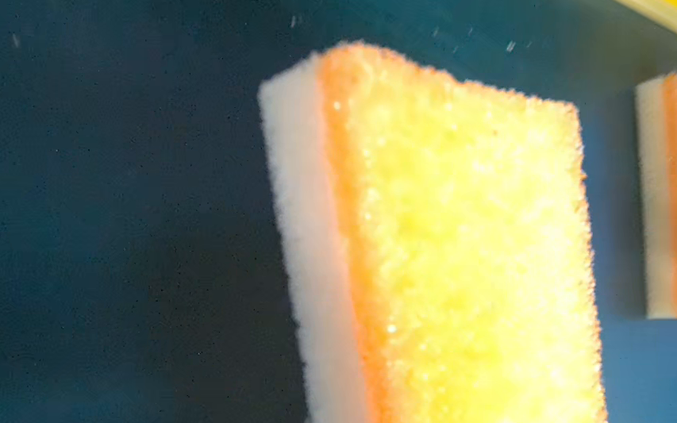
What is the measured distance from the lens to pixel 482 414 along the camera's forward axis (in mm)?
92

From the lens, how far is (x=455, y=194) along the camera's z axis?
0.100m

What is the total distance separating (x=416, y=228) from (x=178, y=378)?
0.073 m

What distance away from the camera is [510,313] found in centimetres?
10.2

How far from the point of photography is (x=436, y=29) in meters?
0.195

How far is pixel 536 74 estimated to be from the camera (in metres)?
0.223

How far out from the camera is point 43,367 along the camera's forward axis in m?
0.120

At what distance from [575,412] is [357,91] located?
0.079 meters

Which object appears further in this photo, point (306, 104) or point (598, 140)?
point (598, 140)

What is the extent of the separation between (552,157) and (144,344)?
0.103 metres

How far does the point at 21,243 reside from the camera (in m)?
0.123

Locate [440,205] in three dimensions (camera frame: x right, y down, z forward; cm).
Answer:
(1.9, -0.1, 9.7)

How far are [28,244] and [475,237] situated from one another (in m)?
0.091

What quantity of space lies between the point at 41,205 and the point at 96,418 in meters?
0.043

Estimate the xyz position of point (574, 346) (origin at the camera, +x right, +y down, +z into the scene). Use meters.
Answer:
(0.054, 0.029, 0.112)

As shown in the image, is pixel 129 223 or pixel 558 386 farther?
pixel 129 223

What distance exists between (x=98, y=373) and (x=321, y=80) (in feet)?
0.258

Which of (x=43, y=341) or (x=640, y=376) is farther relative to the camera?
(x=640, y=376)

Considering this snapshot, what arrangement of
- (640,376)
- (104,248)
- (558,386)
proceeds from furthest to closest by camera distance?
(640,376), (104,248), (558,386)

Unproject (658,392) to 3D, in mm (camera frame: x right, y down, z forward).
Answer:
(170, 89, 247)

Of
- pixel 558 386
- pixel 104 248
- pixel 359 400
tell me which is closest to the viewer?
pixel 359 400

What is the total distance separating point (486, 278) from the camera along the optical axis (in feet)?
0.328

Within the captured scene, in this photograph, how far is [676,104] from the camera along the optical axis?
252mm
